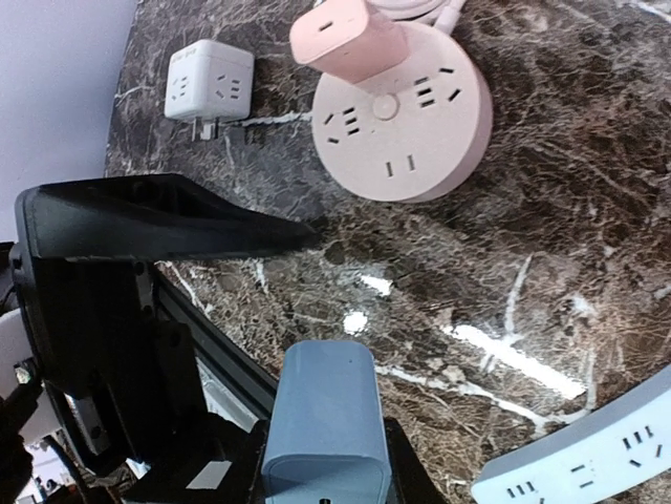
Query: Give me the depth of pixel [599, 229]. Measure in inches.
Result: 5.5 in
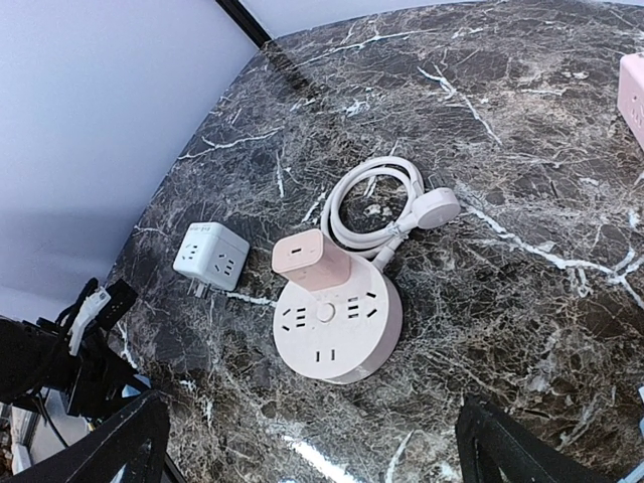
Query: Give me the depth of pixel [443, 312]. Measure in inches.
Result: 9.2 in
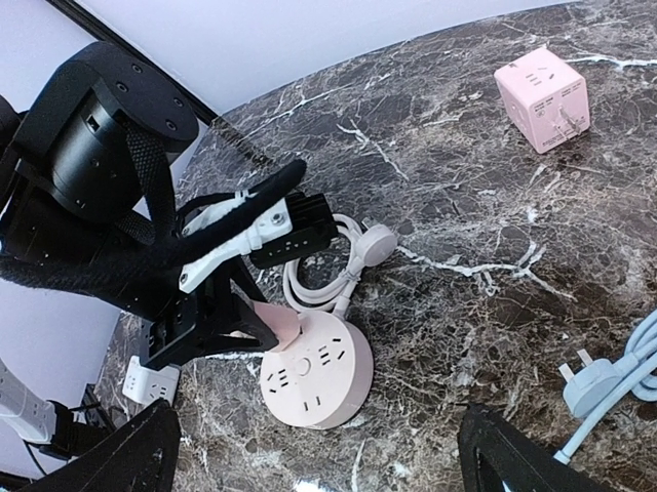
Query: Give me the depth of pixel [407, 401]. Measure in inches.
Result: 9.5 in
